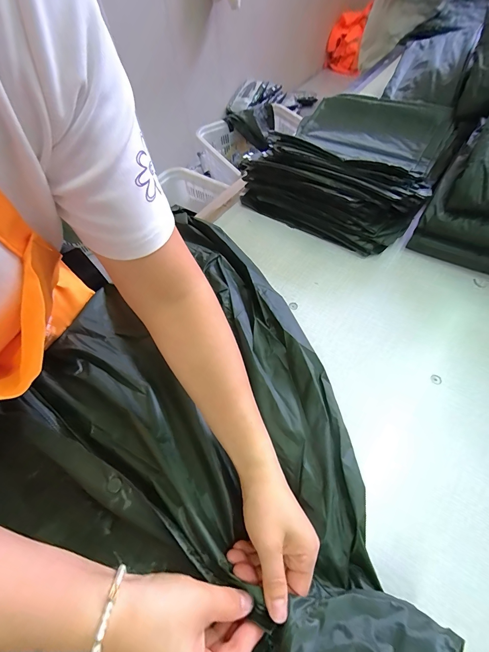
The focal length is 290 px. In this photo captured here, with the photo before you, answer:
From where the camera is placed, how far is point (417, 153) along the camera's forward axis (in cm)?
58.6

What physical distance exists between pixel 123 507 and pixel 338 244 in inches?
19.68

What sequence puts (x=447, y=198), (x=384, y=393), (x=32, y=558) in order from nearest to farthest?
(x=32, y=558) < (x=384, y=393) < (x=447, y=198)

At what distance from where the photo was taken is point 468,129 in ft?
1.94

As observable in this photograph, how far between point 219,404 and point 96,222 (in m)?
0.19

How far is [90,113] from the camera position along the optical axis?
171mm

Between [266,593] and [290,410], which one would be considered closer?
[266,593]

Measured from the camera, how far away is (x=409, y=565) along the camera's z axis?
292mm

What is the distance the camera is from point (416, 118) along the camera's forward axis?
2.030 ft

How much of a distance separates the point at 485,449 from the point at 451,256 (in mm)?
304

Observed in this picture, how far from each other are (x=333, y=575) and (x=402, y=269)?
17.39 inches

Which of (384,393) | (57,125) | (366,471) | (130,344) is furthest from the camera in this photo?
(130,344)

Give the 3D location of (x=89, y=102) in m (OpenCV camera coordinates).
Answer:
(-0.089, -0.128, 0.167)

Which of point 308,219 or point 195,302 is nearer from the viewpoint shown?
point 195,302

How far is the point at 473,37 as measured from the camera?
2.153ft

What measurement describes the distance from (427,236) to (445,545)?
0.44 metres

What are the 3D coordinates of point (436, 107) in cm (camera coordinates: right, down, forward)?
(38.5, -43.8, 58.3)

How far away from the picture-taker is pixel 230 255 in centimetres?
45.8

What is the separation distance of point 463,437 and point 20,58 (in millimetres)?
506

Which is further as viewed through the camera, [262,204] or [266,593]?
[262,204]

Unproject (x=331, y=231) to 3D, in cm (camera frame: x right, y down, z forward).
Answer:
(15.6, -16.9, 52.2)

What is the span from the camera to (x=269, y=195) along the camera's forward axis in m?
0.56

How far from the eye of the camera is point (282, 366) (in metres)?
0.38
